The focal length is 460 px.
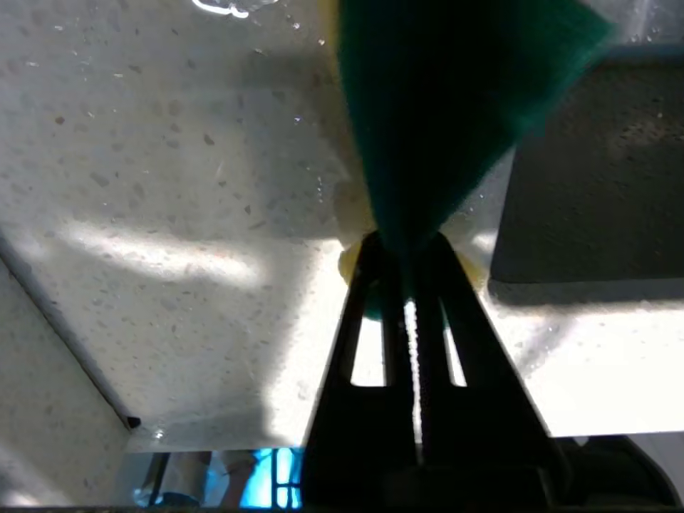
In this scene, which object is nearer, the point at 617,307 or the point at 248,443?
the point at 617,307

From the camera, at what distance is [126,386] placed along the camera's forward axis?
0.20 m

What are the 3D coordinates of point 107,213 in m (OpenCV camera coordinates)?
(-0.072, -0.013, 0.145)

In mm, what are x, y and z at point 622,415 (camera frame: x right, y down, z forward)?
(135, 77, 215)

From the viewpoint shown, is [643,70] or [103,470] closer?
[103,470]

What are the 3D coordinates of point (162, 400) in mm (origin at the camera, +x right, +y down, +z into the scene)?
(-81, 65, 211)

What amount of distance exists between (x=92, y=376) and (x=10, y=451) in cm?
4.7

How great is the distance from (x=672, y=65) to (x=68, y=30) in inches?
14.15

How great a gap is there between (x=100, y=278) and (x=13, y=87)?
66 millimetres

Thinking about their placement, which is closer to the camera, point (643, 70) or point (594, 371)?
point (594, 371)

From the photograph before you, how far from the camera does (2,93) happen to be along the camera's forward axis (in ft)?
0.40

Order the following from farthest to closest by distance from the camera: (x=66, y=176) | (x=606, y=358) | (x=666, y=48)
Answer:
(x=666, y=48)
(x=606, y=358)
(x=66, y=176)

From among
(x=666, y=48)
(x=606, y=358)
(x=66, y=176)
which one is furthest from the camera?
(x=666, y=48)

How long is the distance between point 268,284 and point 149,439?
12.7 cm

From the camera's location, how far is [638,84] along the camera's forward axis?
1.034 feet

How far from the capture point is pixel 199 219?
147mm

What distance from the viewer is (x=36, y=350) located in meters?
0.17

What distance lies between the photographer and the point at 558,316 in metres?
0.17

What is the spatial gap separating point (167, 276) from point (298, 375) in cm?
7.0

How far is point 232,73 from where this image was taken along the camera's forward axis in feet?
0.39

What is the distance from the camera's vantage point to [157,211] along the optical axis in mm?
145

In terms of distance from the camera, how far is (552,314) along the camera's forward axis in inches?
6.66

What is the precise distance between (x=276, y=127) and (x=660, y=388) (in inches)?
7.85
